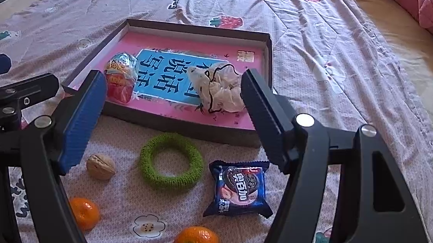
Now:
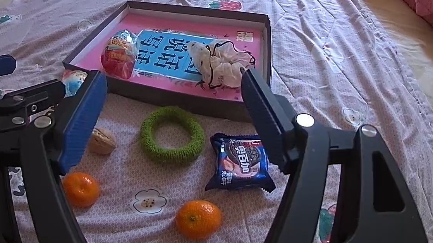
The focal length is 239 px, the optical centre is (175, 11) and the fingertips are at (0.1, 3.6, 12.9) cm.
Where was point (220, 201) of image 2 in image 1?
[218, 226]
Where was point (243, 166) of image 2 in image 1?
[241, 194]
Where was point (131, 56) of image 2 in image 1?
[130, 80]
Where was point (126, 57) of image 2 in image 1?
[125, 81]
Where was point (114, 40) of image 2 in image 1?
[112, 63]
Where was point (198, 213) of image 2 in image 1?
[196, 240]
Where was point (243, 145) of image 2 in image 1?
[241, 173]
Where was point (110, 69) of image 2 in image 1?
[109, 93]
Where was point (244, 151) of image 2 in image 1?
[242, 179]
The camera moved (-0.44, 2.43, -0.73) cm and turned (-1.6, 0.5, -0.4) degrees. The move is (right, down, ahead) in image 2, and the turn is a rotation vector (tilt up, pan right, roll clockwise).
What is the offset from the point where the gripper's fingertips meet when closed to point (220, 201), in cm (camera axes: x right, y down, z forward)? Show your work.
Same point in image 1: (218, 226)
Lens distortion: too large to triangulate
Depth ≈ 17.5 cm
Right of the camera ≈ 4.5 cm
Down from the camera ≈ 18.6 cm
From the fingertips = (right, down, depth) − fingertips = (4.5, 18.6, 17.5) − (0.1, 3.6, 12.9) = (4.4, 15.0, 4.6) cm
Between the fingers? no
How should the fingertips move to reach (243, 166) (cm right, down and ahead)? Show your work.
Same point in image 1: (241, 194)
Lens distortion: too large to triangulate
Depth ≈ 19.0 cm
Right of the camera ≈ 6.7 cm
Down from the camera ≈ 15.2 cm
From the fingertips = (right, down, depth) − fingertips = (6.7, 15.2, 19.0) − (0.1, 3.6, 12.9) = (6.6, 11.6, 6.1) cm
Between the fingers? no
